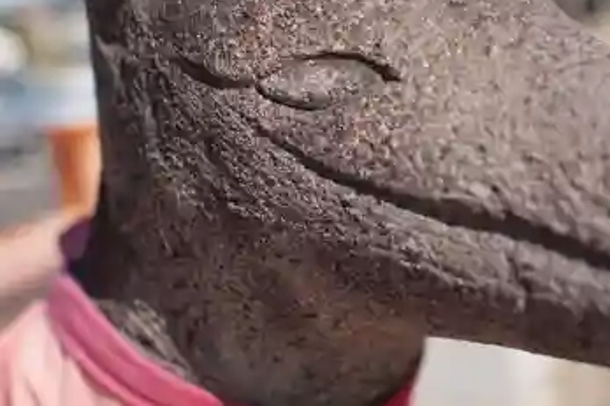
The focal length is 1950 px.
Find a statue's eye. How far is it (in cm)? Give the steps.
Pixel: (324, 81)
Edges: (257, 88), (392, 71)
Size in the image = √((392 − 257)² + (88 − 71)²) = 136 px
Actual size ≈ 3.3 cm
Depth = focal length × actual size ÷ size in the image = 1950 × 3.3 ÷ 136 = 47.3 cm
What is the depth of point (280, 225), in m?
0.47
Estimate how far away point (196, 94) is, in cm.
48.7
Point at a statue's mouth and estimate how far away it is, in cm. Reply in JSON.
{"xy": [522, 231], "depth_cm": 45.4}
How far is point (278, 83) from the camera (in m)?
0.47
